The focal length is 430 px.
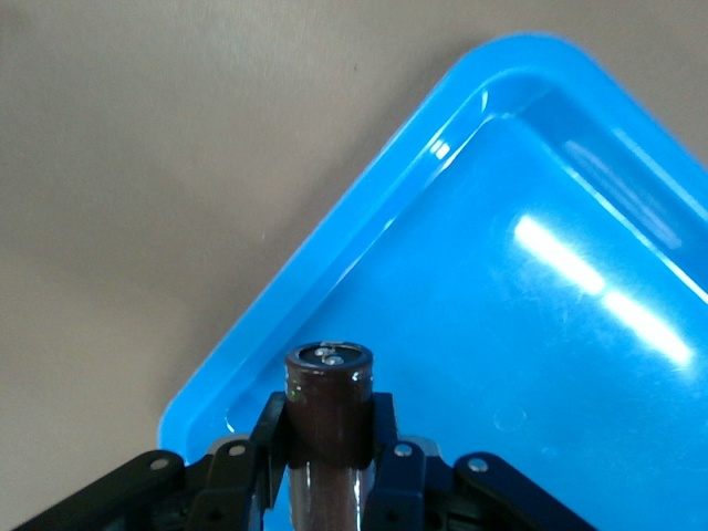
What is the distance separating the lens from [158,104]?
201 mm

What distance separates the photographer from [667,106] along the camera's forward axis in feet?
0.601

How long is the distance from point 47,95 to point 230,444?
7.66 inches

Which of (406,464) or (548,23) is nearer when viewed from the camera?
(406,464)

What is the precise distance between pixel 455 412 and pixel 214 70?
203mm

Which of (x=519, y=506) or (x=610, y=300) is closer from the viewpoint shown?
(x=519, y=506)

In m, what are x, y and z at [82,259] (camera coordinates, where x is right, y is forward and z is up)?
(-0.143, 0.221, 0.006)

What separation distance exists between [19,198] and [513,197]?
245mm

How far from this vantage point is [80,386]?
0.781 ft

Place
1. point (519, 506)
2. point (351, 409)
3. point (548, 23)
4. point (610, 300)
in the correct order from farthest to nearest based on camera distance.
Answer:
point (610, 300)
point (548, 23)
point (351, 409)
point (519, 506)

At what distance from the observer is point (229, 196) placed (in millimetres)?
208

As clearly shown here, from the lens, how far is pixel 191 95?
199 mm

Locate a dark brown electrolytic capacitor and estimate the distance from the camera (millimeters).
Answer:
(329,410), 134 millimeters

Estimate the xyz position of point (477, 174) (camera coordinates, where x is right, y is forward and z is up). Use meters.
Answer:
(0.054, 0.194, 0.043)

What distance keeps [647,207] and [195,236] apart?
0.208 metres

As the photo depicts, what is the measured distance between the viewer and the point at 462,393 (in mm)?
217

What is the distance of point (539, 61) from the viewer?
6.16 inches

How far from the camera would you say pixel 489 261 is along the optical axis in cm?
20.1
